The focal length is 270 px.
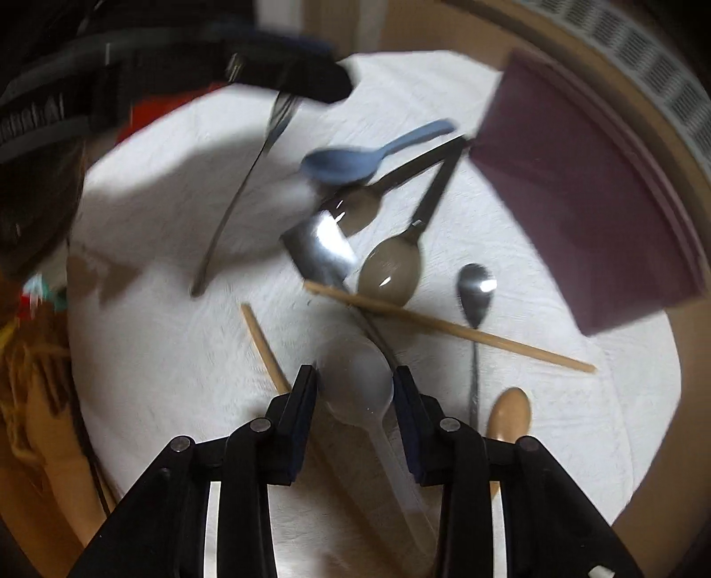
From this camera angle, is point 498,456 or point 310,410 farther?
point 310,410

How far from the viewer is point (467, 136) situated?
0.20 m

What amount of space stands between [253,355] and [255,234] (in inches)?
2.86

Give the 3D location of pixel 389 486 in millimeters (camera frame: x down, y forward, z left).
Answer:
(95, 117, -19)

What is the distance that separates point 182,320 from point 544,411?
0.744ft

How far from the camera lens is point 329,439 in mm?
124

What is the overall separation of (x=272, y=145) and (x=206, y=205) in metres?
0.07

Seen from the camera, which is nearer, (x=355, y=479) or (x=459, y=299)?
(x=355, y=479)

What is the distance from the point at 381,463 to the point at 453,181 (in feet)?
0.62

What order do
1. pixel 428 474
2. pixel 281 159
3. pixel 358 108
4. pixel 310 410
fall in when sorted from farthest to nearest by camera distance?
pixel 358 108
pixel 281 159
pixel 310 410
pixel 428 474

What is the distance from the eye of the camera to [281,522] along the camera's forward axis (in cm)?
10.6

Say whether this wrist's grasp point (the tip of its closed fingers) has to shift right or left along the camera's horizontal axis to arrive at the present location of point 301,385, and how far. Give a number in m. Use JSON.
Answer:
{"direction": "left", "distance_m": 0.021}

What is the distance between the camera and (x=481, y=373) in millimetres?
138

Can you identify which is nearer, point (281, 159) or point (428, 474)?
point (428, 474)

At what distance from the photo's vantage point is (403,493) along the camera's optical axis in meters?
0.12

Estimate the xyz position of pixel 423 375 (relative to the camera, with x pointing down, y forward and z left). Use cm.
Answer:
(3.8, 13.6, -3.6)

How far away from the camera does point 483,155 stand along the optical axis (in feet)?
0.55

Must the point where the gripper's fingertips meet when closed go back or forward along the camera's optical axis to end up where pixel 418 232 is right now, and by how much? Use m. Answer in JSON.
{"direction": "forward", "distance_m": 0.033}

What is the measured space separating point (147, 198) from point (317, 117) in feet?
0.52

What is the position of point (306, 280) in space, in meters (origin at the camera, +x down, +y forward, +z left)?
(-0.012, 0.147, 0.026)

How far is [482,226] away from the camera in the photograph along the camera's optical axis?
0.17 metres

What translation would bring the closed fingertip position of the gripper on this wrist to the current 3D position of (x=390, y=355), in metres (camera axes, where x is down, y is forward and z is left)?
(-0.009, 0.008, -0.018)

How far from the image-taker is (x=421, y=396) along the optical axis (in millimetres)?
93

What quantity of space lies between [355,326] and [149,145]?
0.906ft

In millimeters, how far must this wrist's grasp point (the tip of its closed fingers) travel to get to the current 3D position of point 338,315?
34

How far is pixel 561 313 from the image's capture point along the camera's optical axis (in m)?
0.15

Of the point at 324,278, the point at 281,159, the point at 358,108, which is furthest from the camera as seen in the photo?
the point at 358,108
